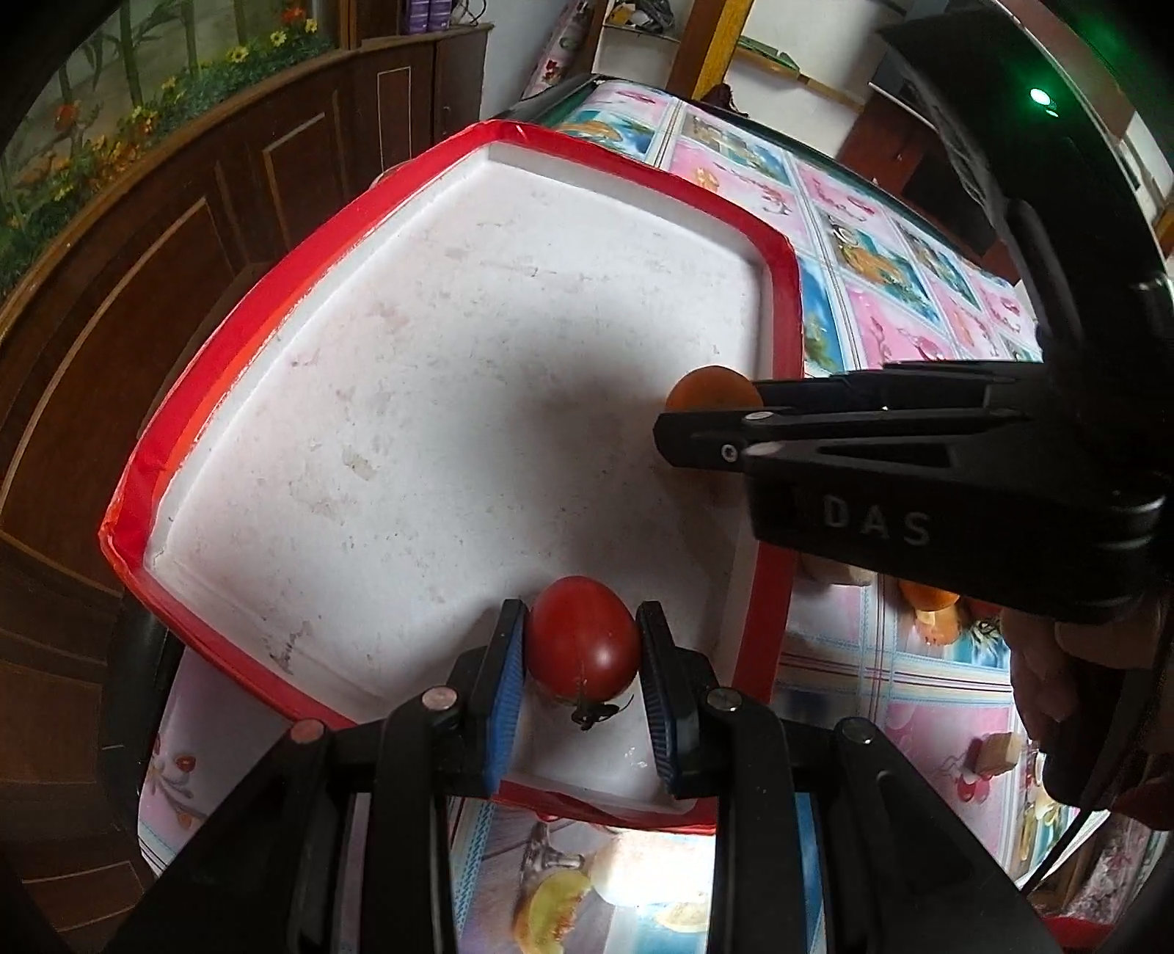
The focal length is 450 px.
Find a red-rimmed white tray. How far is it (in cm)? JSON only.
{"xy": [413, 432], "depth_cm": 14.1}
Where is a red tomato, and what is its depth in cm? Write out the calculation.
Pixel: (580, 637)
Endpoints: (526, 634), (639, 644)
Span in pixels = √((639 - 526)² + (644 - 634)²) = 113 px
Real span ≈ 2.8 cm
Distance = focal length · real span / span in pixels = 450 · 2.8 / 113 = 11.2 cm
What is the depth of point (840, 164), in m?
0.436
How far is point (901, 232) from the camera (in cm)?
38.1
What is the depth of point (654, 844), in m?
0.107
